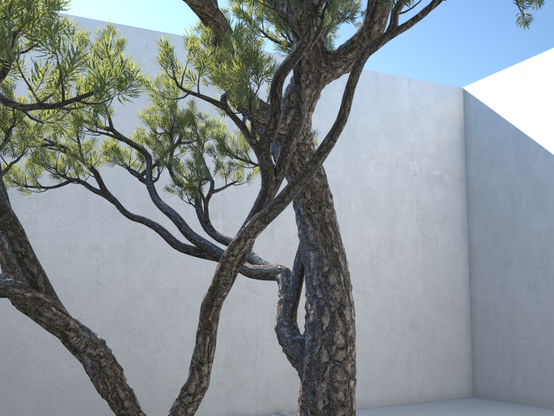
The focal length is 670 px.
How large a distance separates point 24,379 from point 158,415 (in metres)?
0.88

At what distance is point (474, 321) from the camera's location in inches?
226

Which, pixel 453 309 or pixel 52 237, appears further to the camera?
pixel 453 309

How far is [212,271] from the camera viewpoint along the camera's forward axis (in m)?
4.81

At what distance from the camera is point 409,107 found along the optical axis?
19.0 ft

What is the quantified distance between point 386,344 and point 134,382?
2057 millimetres

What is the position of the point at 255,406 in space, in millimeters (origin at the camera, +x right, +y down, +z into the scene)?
(-161, 1438, 4803)

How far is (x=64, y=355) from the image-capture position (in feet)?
14.1

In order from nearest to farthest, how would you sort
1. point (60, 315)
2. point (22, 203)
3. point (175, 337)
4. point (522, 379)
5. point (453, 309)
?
point (60, 315) → point (22, 203) → point (175, 337) → point (522, 379) → point (453, 309)

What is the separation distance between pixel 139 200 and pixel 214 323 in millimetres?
3193

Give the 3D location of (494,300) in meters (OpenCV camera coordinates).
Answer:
(1.83, 0.77, 5.54)

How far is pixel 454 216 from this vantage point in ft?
19.2

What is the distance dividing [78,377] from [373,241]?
2.49 metres

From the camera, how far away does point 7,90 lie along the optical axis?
1.94 meters

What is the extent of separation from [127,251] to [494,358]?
10.3 feet

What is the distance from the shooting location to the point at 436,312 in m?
5.63

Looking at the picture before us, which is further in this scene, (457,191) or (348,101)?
(457,191)

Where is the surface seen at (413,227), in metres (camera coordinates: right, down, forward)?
(1.15, 0.16, 5.65)

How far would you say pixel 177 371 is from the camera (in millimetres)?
4597

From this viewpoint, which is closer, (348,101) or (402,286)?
(348,101)

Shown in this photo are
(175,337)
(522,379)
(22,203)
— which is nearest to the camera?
(22,203)

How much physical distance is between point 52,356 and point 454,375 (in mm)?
3280

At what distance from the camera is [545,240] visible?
201 inches
